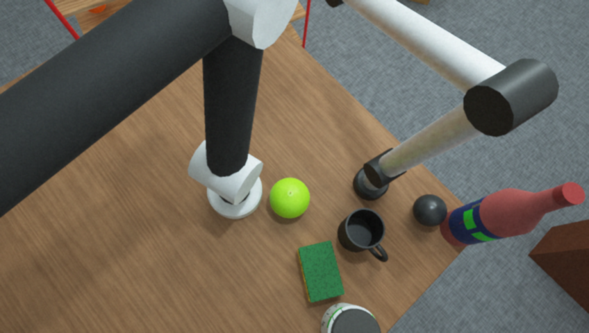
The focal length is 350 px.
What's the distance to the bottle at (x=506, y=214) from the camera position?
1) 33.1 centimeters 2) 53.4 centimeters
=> 2) 53.4 centimeters
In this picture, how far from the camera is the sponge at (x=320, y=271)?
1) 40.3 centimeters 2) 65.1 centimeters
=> 2) 65.1 centimeters
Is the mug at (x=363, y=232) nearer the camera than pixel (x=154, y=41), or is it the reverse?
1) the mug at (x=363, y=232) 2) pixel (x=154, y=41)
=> 2) pixel (x=154, y=41)
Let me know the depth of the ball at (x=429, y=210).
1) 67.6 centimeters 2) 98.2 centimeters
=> 1) 67.6 centimeters
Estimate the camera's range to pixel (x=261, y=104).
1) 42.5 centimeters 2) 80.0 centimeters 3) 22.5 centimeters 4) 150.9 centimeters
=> 2) 80.0 centimeters
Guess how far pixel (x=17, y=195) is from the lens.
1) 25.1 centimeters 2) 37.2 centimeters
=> 1) 25.1 centimeters
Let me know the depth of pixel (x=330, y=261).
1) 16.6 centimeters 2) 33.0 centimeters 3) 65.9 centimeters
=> 3) 65.9 centimeters
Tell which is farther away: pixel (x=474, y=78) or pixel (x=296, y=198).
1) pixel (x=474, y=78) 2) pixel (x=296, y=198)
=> 2) pixel (x=296, y=198)
